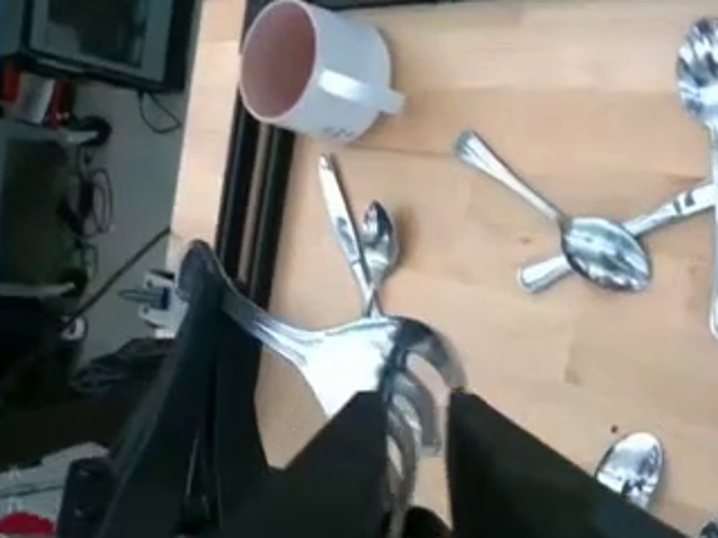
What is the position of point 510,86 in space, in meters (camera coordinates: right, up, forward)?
(0.107, 0.130, 0.523)

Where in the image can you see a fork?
(339, 357)

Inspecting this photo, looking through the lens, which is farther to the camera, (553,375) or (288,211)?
(288,211)

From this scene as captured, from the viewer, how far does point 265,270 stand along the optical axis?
699 mm

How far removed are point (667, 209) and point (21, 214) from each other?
3.343 meters

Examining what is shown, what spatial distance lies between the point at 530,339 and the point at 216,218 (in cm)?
37.7

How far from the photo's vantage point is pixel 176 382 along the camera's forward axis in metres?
0.191

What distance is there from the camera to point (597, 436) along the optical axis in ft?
1.518

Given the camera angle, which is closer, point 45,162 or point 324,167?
point 324,167

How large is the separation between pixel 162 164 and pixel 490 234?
213.4 cm

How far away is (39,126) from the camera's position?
2.799 meters

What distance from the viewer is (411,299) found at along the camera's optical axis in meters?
0.578

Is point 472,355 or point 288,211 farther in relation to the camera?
point 288,211

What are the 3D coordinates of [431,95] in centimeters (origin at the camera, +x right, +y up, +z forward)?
(5.7, 13.5, 57.4)

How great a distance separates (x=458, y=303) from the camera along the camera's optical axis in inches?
21.50

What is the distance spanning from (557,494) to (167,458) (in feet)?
0.454

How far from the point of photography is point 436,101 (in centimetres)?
57.0

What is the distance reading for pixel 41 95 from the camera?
9.458 ft
